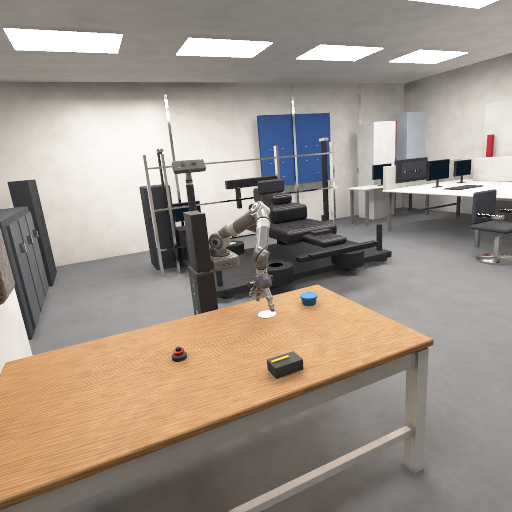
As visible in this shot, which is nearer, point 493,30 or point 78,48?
point 78,48

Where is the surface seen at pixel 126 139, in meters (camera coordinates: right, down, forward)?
(-2.444, -2.198, 6.863)

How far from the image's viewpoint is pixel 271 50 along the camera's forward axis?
5502 mm

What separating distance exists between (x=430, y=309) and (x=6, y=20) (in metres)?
5.203

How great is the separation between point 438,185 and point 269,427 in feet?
20.338

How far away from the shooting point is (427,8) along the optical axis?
4357 mm

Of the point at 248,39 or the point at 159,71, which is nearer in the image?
the point at 248,39

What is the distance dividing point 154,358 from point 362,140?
8.040m

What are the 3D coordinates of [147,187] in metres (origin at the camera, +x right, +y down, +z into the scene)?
(-1.559, -0.984, 5.225)

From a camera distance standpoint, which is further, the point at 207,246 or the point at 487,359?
the point at 487,359

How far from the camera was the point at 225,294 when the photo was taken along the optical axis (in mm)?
4312

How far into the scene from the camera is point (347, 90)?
28.355 ft

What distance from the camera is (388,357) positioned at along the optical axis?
5.151ft

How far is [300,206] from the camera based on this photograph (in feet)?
16.732

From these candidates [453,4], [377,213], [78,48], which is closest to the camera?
[453,4]

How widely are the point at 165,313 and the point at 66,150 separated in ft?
13.702

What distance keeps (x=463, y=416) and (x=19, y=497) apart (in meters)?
2.274

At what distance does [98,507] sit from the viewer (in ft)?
5.943

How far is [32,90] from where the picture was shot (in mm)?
6116

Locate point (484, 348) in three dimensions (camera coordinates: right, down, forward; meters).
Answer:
(1.824, 0.738, 2.903)

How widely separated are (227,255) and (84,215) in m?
5.332

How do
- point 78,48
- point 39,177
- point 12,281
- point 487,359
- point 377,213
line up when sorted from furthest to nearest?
point 377,213 > point 39,177 > point 78,48 > point 487,359 > point 12,281

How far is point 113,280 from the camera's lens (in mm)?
5596
